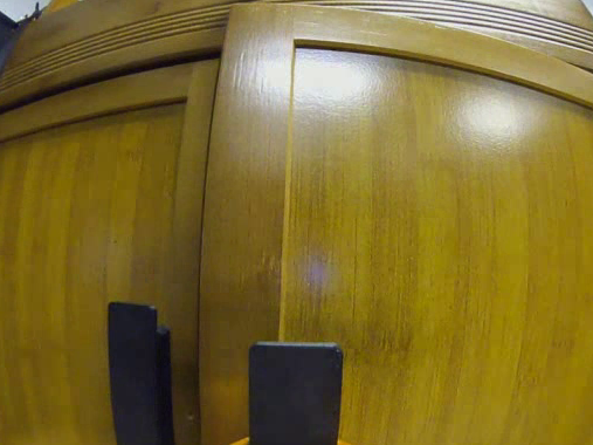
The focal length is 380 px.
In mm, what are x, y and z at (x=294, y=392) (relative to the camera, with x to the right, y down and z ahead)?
(0, 58, 102)

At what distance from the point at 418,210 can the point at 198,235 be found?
12.6cm

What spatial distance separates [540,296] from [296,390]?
131mm

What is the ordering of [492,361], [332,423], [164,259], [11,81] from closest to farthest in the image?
[332,423] → [492,361] → [164,259] → [11,81]

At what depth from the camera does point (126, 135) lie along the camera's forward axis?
23.6 centimetres

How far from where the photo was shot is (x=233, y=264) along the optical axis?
0.155 metres

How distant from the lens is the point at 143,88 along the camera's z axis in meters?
0.240

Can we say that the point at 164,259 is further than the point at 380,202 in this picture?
Yes

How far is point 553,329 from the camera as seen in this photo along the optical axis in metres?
0.149

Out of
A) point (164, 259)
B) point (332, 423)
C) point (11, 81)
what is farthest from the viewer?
point (11, 81)

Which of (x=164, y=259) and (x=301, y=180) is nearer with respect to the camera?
(x=301, y=180)

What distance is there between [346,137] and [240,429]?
15.6cm

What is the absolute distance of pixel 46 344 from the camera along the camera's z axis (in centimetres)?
22.1

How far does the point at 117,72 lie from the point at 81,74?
1.57 inches

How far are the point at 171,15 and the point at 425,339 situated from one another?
12.40 inches

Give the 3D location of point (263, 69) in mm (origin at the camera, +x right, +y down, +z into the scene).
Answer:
(-16, -87, 173)

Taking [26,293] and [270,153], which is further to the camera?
[26,293]

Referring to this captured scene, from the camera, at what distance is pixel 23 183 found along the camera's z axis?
0.806 ft

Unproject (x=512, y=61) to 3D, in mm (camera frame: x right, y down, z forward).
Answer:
(118, -105, 165)

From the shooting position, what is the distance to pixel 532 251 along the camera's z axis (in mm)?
155

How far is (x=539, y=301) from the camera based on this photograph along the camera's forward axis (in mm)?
151

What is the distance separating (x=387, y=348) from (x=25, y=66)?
0.420 m

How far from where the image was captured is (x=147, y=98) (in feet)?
0.779
